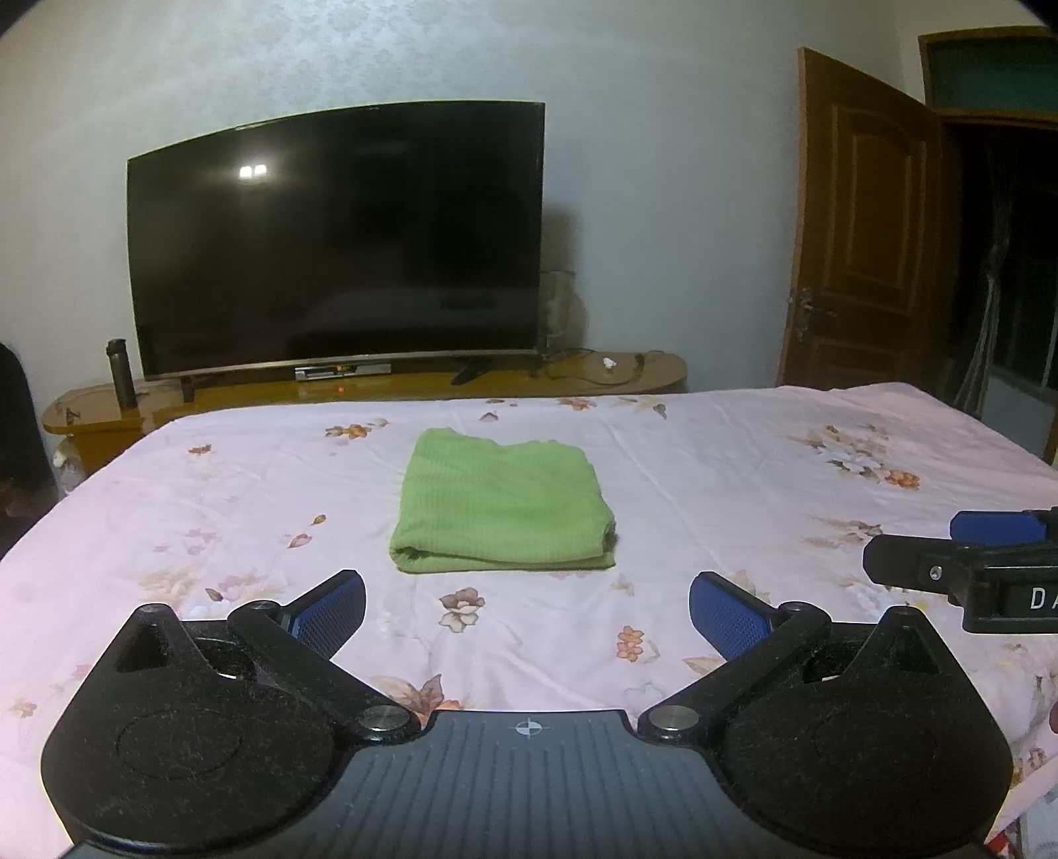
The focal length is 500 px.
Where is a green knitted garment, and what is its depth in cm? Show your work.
Pixel: (503, 506)
Opposite edges: (399, 501), (603, 497)
Apparent size = √((603 - 399)² + (501 - 497)²) = 204 px
Physical size ≈ 22.8 cm
Distance = focal length · physical size / apparent size = 500 · 22.8 / 204 = 55.9 cm
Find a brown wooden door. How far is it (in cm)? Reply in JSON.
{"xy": [860, 225], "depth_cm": 136.4}
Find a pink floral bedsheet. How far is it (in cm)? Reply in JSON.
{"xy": [728, 476], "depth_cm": 66.1}
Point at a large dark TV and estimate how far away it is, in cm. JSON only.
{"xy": [338, 238], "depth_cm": 110.1}
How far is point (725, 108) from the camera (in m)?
1.302
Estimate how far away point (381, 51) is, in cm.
109.4
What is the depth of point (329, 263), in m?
1.126
